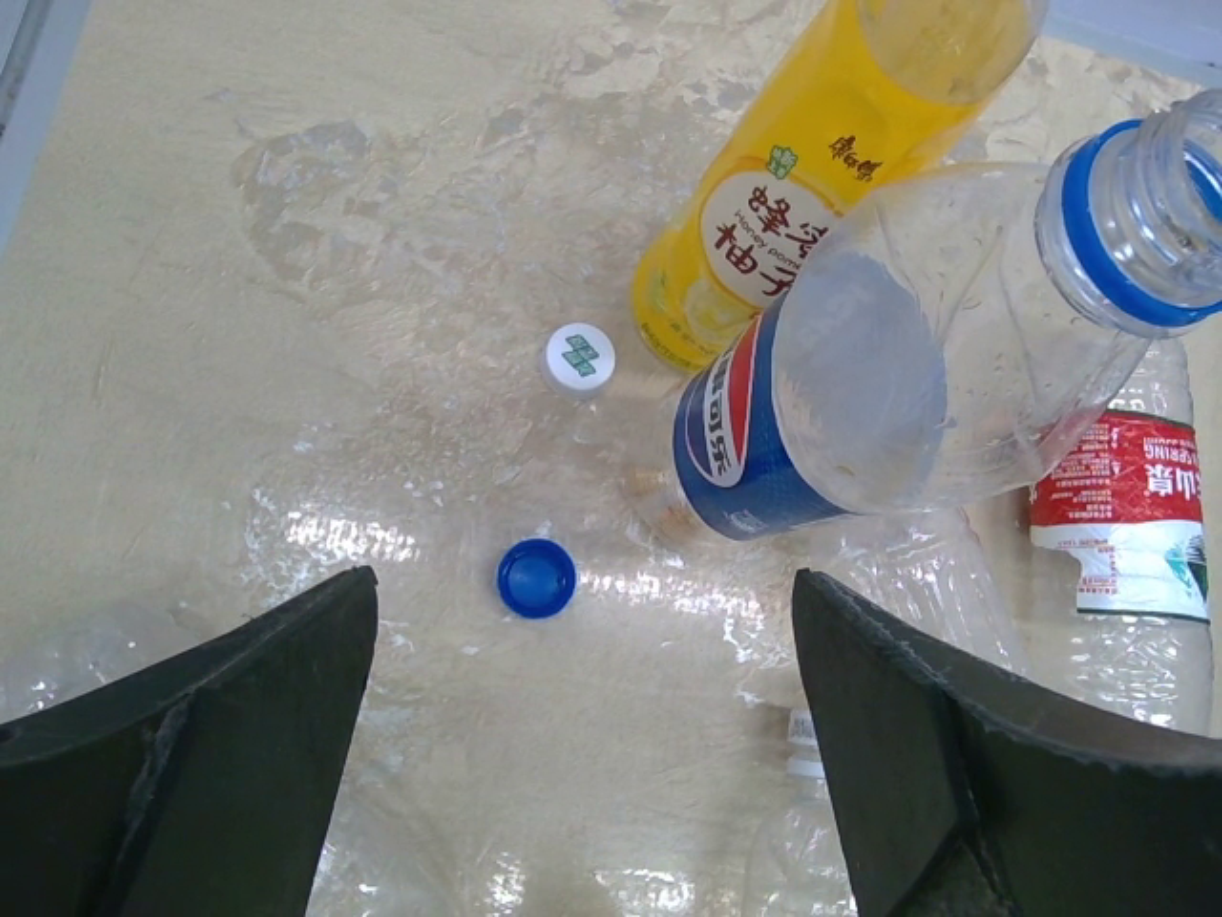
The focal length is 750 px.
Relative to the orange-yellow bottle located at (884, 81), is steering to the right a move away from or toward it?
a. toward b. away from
a.
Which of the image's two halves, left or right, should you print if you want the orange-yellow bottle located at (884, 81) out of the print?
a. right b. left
b.
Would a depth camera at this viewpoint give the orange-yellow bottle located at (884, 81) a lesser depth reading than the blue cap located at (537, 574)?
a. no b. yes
b.
